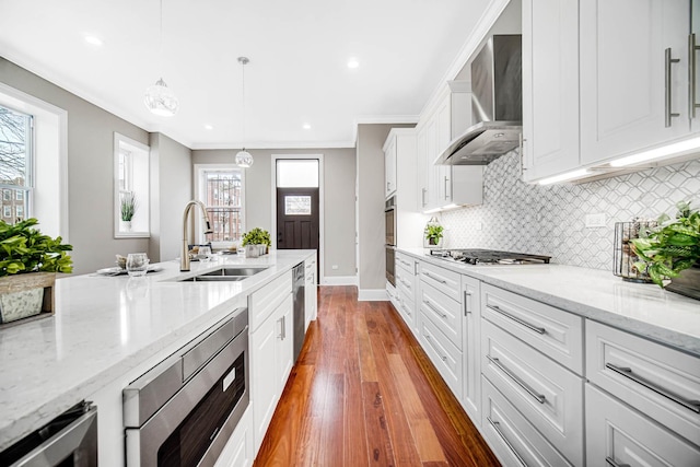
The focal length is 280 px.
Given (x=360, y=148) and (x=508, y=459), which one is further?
(x=360, y=148)

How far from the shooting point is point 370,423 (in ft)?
5.36

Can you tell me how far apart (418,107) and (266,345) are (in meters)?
4.14

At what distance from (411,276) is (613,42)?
226 cm

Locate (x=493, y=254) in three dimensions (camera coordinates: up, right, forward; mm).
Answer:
(-162, 1120, 2188)

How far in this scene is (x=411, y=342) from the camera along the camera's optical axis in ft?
9.32

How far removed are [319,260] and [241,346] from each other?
16.2ft

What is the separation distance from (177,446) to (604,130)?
1733 mm

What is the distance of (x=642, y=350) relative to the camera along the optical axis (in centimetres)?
67

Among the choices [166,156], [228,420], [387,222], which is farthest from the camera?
[166,156]

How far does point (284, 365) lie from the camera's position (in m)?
1.89

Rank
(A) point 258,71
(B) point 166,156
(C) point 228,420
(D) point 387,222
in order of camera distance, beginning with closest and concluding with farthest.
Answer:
(C) point 228,420 < (A) point 258,71 < (D) point 387,222 < (B) point 166,156

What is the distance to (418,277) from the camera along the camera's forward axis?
8.93 ft

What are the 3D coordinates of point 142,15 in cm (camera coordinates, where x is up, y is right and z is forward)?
(193, -184, 249)

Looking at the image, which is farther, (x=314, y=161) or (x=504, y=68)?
(x=314, y=161)

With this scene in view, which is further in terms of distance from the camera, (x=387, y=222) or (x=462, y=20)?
(x=387, y=222)

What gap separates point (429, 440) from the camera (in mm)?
1503

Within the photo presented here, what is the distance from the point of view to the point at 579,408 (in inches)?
33.3

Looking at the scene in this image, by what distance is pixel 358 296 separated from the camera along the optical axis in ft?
15.6

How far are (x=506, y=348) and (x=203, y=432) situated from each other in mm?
1178

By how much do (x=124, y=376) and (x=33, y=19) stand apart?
3792mm

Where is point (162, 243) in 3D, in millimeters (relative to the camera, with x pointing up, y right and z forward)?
(-184, -3498, 5238)

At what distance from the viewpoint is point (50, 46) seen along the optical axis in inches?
113
